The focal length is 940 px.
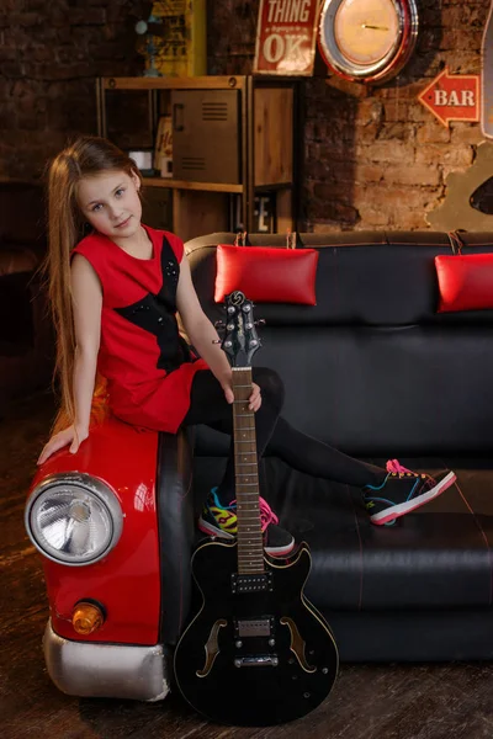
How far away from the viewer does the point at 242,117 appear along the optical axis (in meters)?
3.92

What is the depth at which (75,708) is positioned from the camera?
2.05 metres

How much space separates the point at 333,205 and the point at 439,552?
250 centimetres

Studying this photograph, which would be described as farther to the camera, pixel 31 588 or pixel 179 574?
pixel 31 588

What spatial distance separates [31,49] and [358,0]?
1783 millimetres

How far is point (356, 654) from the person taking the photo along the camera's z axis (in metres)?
2.12

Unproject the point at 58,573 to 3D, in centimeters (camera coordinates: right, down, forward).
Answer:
(-38, 41, 188)

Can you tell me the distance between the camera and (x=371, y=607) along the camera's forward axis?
6.57 ft

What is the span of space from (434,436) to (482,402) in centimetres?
16

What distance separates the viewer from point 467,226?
3.78 meters

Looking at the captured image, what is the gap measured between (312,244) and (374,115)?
1646 millimetres

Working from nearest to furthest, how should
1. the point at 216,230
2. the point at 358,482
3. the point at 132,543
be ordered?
the point at 132,543
the point at 358,482
the point at 216,230

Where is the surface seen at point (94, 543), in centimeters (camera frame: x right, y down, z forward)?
(-30, 34, 183)

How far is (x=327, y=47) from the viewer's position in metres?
3.87

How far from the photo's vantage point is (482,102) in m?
3.69

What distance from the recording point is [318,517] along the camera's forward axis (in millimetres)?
2148

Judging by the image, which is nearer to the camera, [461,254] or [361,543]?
[361,543]

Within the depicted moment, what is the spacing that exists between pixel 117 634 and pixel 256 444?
52 cm

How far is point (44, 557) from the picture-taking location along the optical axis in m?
1.86

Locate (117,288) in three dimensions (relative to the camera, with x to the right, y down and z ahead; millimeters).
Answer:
(-281, -176, 2055)

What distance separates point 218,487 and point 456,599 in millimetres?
570

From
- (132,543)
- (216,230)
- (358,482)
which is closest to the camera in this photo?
(132,543)
